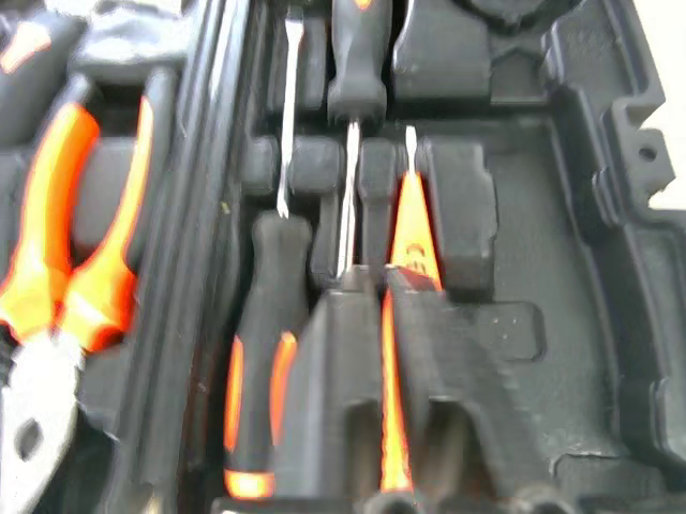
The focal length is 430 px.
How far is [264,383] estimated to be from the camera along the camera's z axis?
0.114 m

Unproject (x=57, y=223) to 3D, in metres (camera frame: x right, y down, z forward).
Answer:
(-0.095, -0.011, 0.139)

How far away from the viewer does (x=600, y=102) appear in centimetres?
13.4

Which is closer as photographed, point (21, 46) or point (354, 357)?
point (354, 357)

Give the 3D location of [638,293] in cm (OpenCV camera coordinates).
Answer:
(8.2, 1.0, 11.7)

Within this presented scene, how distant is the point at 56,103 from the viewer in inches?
6.27

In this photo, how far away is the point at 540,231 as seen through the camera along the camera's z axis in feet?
0.458

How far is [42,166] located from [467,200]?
0.143 meters

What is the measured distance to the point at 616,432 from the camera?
0.388ft

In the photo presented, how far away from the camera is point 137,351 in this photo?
11.8 centimetres

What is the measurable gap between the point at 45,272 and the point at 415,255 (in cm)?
11.4

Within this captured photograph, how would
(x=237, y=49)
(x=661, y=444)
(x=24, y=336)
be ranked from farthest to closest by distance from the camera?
(x=237, y=49) → (x=24, y=336) → (x=661, y=444)

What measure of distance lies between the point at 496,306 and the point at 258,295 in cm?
7.4

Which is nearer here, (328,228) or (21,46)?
(328,228)

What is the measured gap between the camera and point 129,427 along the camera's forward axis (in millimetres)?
112

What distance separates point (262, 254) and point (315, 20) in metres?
0.098

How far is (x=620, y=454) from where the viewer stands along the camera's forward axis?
0.116m

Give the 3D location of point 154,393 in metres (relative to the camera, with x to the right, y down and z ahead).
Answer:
(-0.051, 0.037, 0.115)

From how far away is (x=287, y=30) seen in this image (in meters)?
0.165

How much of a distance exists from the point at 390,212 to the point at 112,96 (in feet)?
0.400

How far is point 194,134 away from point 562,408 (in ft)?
0.471

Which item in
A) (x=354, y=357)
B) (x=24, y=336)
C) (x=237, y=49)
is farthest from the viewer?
(x=237, y=49)
